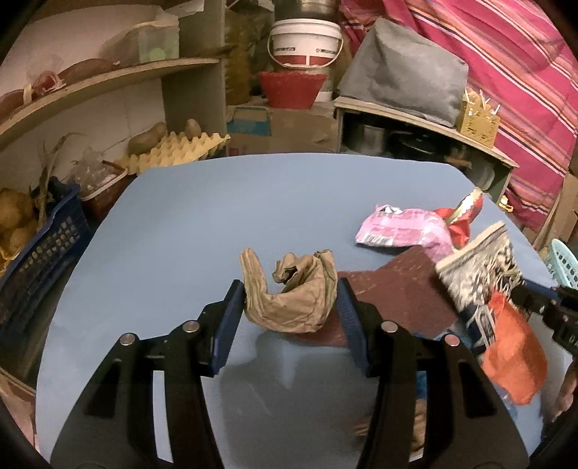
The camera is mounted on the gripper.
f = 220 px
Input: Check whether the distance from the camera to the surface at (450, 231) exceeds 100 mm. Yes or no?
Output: Yes.
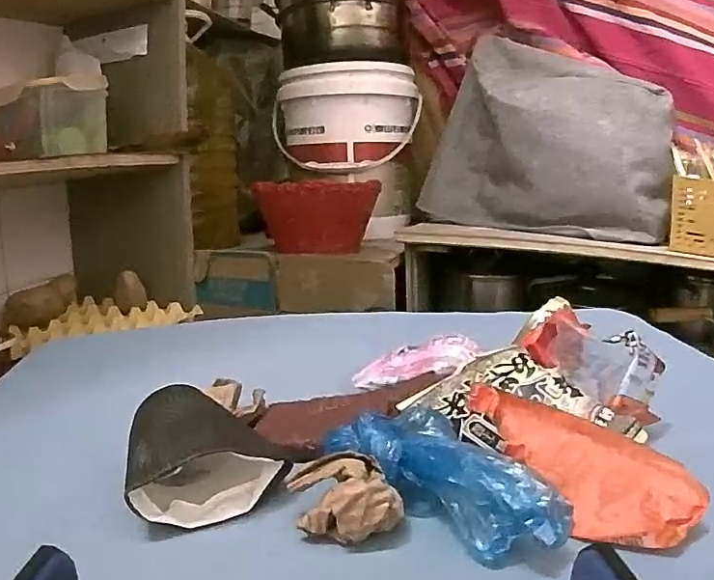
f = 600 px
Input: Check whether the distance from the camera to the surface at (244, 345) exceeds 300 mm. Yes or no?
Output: Yes.
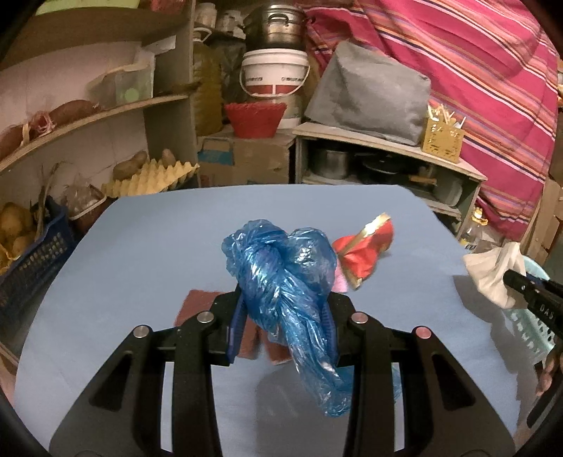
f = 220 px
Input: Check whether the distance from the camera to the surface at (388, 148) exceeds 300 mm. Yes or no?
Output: Yes.
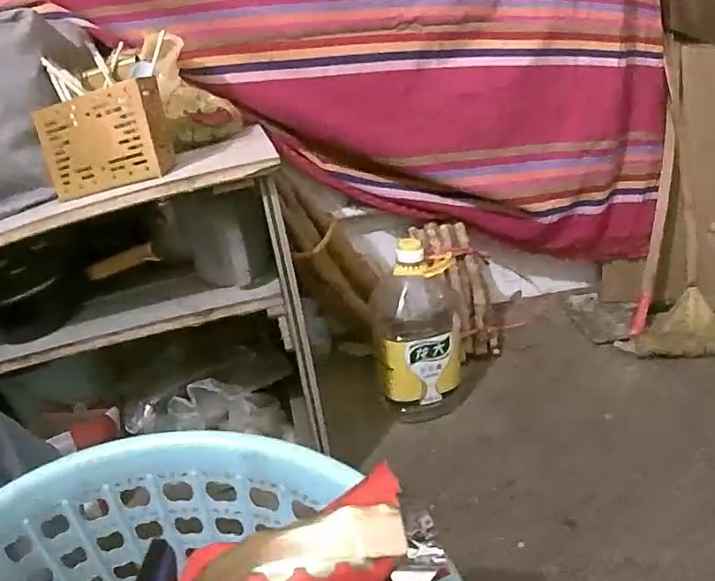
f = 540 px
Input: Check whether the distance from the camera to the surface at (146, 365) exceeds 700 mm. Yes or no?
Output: Yes.
